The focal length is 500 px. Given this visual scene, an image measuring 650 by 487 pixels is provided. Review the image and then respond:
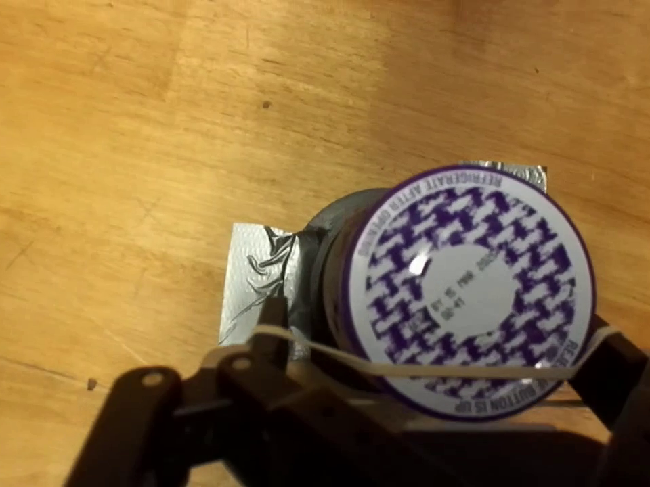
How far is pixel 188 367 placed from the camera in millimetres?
248

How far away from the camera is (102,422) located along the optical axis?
3.72 inches

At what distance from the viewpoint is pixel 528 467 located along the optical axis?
0.086m

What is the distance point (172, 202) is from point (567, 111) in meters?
0.211

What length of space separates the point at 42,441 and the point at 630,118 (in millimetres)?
342

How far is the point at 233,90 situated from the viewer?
10.20 inches

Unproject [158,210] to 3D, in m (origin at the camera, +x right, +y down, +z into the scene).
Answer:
(-0.085, -0.017, 0.254)

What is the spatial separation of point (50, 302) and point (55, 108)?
0.099 metres

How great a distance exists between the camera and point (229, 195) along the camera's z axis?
0.255 m

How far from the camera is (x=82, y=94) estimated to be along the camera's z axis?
257 millimetres

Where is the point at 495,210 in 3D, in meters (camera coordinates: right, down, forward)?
(0.040, -0.008, 0.117)

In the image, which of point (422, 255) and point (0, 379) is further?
point (0, 379)

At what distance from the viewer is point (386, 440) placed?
8.4cm

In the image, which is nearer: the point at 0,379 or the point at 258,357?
the point at 258,357

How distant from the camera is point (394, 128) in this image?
259 millimetres

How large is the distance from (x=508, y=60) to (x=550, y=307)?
19.0 cm

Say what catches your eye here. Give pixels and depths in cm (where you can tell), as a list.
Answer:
- rubber band [468,370]
- table [61,169]: 25.5 cm
- glossy lid [468,291]: 11.4 cm

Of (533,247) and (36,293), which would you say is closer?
(533,247)
